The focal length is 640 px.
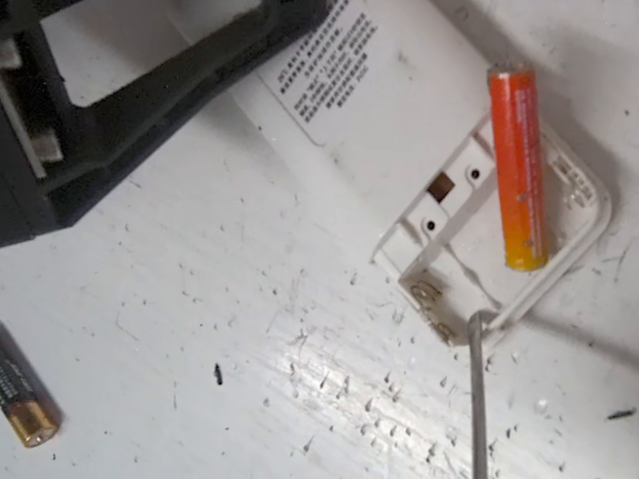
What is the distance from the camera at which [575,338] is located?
5.70 inches

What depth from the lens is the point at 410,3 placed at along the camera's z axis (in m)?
0.16

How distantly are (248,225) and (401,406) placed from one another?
0.222 feet

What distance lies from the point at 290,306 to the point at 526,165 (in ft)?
0.28

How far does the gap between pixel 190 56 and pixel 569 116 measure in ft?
0.29

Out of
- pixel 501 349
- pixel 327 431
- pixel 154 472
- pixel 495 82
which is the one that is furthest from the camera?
pixel 154 472

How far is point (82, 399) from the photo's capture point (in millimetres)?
236

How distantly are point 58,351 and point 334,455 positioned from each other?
10.9 centimetres

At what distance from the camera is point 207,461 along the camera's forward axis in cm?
20.8

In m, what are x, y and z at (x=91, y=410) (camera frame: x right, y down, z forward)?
(-0.072, 0.054, 0.234)

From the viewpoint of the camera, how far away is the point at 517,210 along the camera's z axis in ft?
0.45

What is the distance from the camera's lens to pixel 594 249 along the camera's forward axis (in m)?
0.14

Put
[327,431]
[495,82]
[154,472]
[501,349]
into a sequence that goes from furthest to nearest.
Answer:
[154,472]
[327,431]
[501,349]
[495,82]

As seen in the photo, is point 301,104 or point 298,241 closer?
point 301,104

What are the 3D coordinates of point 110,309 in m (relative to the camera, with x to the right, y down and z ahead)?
(-0.064, 0.022, 0.229)

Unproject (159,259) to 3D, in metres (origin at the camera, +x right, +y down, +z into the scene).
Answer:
(-0.046, 0.007, 0.218)

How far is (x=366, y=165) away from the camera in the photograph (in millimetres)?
157

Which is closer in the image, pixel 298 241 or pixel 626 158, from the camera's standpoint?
pixel 626 158

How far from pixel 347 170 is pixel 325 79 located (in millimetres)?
21

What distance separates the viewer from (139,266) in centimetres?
22.2

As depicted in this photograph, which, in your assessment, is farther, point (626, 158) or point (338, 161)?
point (338, 161)

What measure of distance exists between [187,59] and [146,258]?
79mm

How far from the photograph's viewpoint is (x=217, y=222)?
0.675 feet
